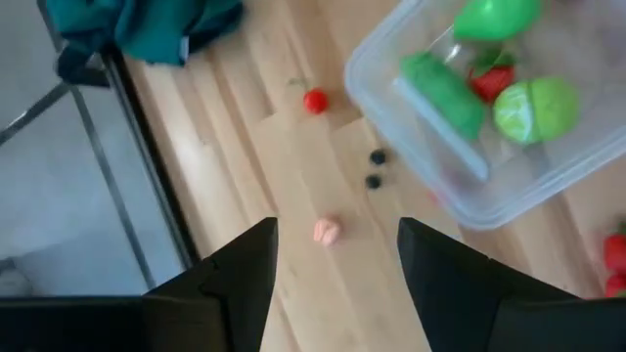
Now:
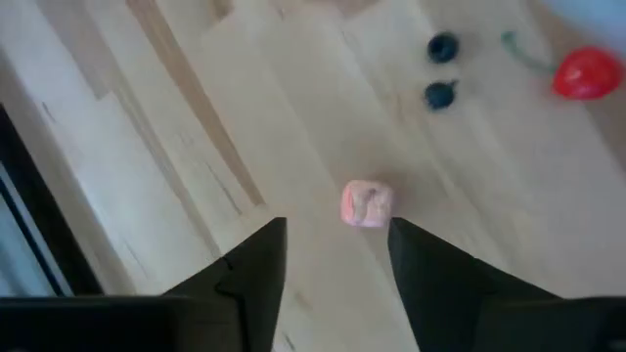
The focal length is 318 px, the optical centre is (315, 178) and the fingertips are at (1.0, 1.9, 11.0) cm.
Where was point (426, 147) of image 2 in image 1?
[365, 206]
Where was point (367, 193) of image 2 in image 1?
[325, 227]
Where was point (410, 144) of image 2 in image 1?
[357, 204]
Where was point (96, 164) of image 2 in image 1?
[198, 179]
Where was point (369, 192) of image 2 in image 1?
[326, 226]
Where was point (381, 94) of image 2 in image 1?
[345, 175]
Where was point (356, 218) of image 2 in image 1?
[318, 239]
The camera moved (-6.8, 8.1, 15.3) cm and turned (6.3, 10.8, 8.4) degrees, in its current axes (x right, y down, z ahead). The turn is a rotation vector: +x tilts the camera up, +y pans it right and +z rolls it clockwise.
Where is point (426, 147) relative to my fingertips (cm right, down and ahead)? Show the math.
Match in image 1: (365, 206)
Lens distortion: small
Without the rotation = (365, 206) rotated by (-6.3, -10.8, -8.4) degrees = (311, 238)
Disparity in x = 311 - 426 = -115 px
Pixels from centre = 311 - 315 = -4 px
Depth = (focal length · move right - pixels from centre · move ahead) / disparity = (318 · (-6.8) - (-4) · 15.3) / (-115) = (-2162.4 - (-61.2)) / (-115) = -2101.2 / (-115) = 18.3 cm
Right of the camera = (x - centre x) · depth / focal length = (426 - 315) · 18.3 / 318 = 6.4 cm
Down from the camera = (y - centre y) · depth / focal length = (147 - 178) · 18.3 / 318 = -1.8 cm
From the fingertips = (right, down, depth) - fingertips = (6.4, -1.8, 18.3) - (1.0, 1.9, 11.0) = (5.4, -3.7, 7.3) cm
Would the fingertips close on that exact spot? no
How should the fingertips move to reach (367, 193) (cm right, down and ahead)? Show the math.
Match in image 1: (325, 227)
Lens distortion: small
Without the rotation = (325, 227) rotated by (-6.3, -10.8, -8.4) degrees = (274, 267)
Disparity in x = 274 - 367 = -93 px
Pixels from centre = 274 - 315 = -41 px
Depth = (focal length · move right - pixels from centre · move ahead) / disparity = (318 · (-6.8) - (-41) · 15.3) / (-93) = (-2162.4 - (-627.3)) / (-93) = -1535.1 / (-93) = 16.5 cm
Right of the camera = (x - centre x) · depth / focal length = (367 - 315) · 16.5 / 318 = 2.7 cm
Down from the camera = (y - centre y) · depth / focal length = (193 - 178) · 16.5 / 318 = 0.8 cm
From the fingertips = (right, down, depth) - fingertips = (2.7, 0.8, 16.5) - (1.0, 1.9, 11.0) = (1.7, -1.1, 5.5) cm
Would the fingertips close on that exact spot? no
